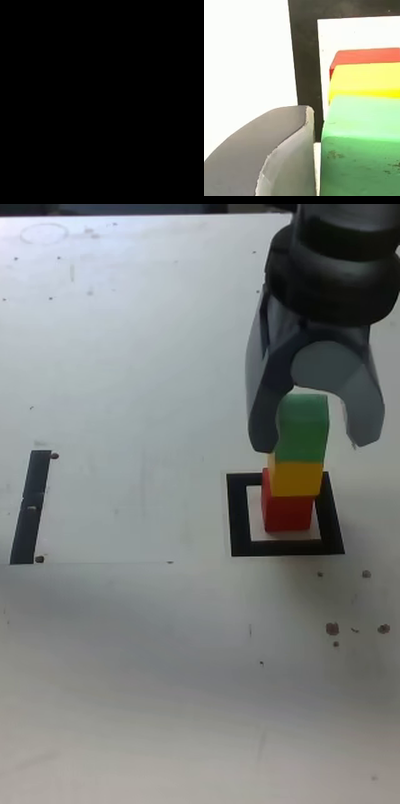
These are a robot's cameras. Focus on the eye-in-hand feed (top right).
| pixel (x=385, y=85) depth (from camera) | 16 cm. |
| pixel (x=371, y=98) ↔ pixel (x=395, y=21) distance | 9 cm. |
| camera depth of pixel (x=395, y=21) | 22 cm. |
